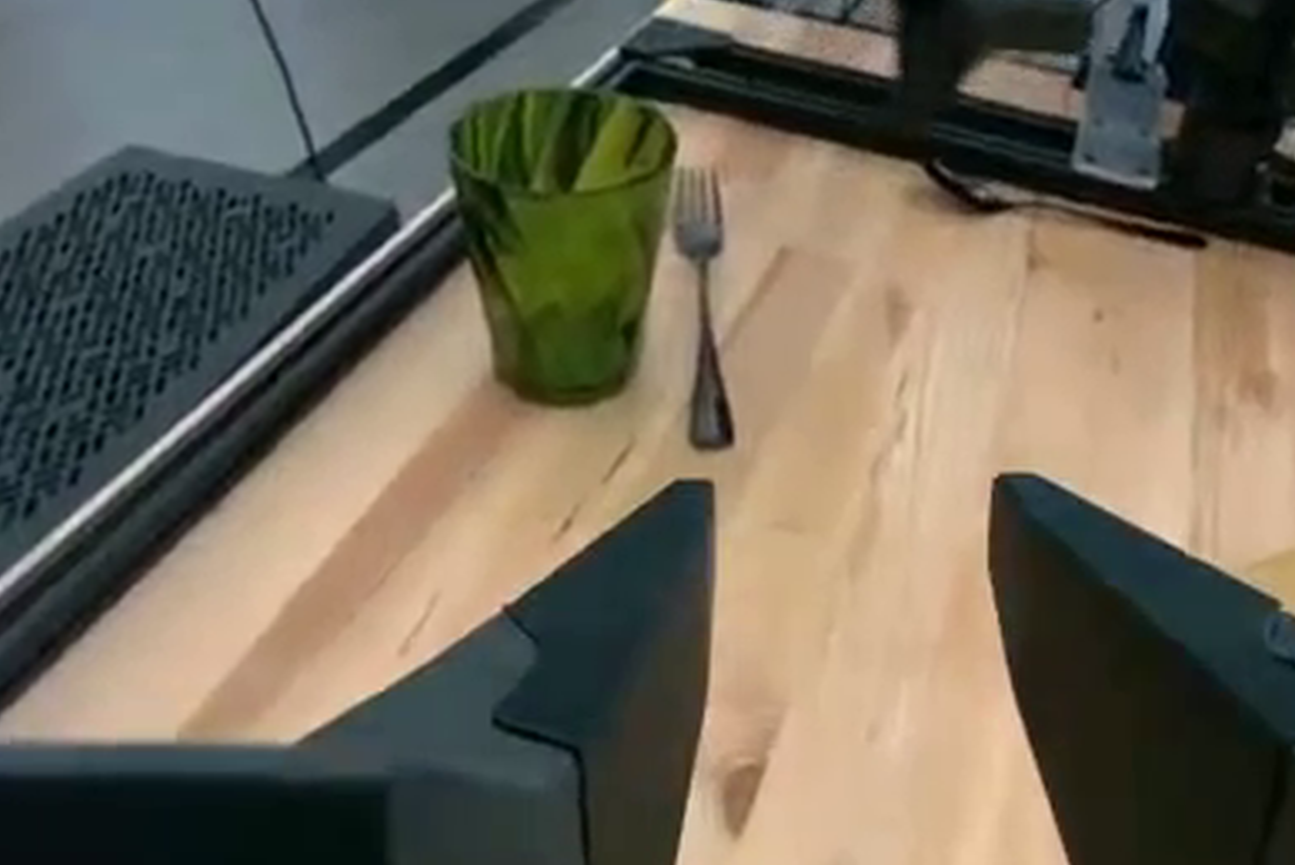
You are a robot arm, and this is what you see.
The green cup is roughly 7.5 centimetres across.
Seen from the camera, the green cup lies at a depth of 46.9 centimetres.
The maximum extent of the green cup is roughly 13.4 centimetres.
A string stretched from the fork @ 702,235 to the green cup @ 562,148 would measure 13.0 centimetres.
